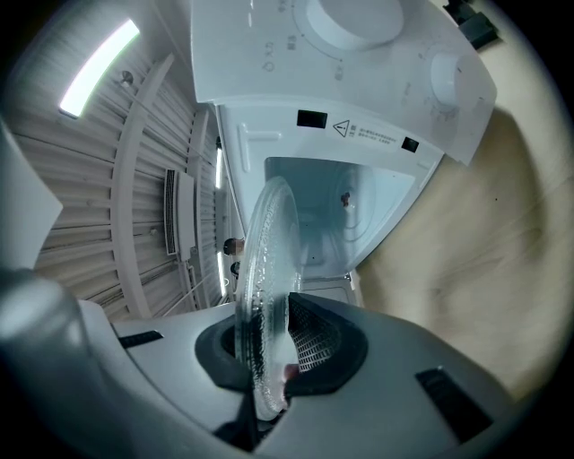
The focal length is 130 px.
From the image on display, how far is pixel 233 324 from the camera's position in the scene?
0.061 metres

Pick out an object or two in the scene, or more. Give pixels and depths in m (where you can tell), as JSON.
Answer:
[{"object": "plate", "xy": [266, 255]}, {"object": "open microwave", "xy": [358, 193], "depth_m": 0.259}]

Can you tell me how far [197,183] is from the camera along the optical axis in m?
2.561

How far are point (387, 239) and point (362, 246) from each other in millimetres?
51

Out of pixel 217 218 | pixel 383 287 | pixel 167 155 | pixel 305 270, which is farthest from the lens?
pixel 217 218

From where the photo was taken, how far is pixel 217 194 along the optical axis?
12.548 feet

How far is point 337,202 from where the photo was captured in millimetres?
352

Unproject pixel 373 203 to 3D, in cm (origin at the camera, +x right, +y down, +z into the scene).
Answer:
(15.6, -4.4, 21.4)

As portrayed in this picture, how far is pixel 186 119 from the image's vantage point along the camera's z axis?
2.092 m

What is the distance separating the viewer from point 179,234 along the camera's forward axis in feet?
6.678

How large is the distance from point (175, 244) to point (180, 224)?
14.34 inches

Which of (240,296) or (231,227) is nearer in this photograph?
(240,296)

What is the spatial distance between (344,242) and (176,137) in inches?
133.32

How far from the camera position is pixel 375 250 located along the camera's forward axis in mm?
260

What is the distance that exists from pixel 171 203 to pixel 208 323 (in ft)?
8.394

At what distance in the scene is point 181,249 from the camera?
6.786ft

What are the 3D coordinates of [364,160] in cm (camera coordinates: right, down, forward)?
(6.8, -5.7, 10.0)

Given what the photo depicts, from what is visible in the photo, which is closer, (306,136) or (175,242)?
(306,136)
